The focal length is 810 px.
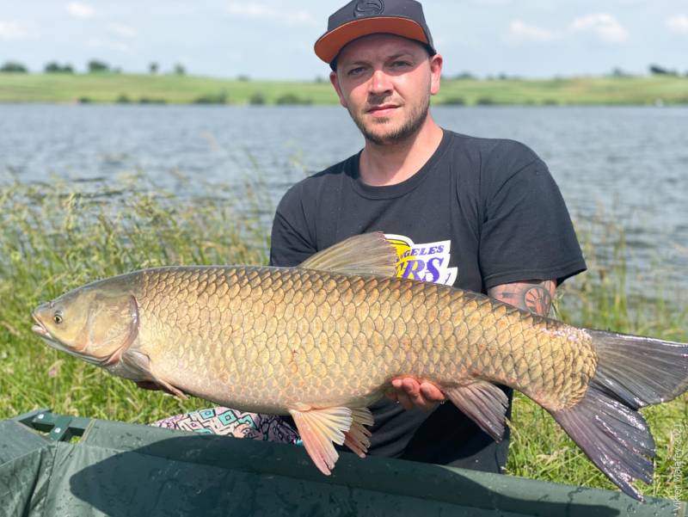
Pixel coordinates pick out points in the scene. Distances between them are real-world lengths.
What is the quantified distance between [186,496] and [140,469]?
150 mm

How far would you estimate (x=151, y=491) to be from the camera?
2080 mm

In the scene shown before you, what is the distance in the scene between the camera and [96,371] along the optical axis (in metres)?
3.30

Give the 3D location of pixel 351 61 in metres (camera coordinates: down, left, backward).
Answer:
(-0.57, -0.02, -2.35)

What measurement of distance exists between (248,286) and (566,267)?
0.84 m

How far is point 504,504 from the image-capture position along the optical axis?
1.82m

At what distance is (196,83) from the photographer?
2452 inches

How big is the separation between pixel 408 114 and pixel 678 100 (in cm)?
5417

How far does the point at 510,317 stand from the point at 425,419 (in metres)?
0.63

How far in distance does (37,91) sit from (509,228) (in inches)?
2177

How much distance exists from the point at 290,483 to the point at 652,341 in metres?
0.93

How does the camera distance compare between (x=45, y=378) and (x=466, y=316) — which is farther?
(x=45, y=378)

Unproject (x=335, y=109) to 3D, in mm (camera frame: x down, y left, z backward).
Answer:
(-9132, 501, -49938)

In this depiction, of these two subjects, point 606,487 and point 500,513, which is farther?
point 606,487

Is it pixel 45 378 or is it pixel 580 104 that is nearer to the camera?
pixel 45 378

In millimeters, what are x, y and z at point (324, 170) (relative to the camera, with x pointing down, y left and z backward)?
(-275, 61, -2549)

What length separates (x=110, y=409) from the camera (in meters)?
3.16

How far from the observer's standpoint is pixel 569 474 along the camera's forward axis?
2539mm

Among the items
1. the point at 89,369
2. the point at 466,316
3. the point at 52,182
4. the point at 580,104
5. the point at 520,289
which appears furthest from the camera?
the point at 580,104

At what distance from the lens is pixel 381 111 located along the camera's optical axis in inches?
90.1

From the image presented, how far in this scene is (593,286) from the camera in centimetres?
495

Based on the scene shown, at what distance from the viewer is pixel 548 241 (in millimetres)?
2086

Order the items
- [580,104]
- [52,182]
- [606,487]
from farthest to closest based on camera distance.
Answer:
[580,104] → [52,182] → [606,487]
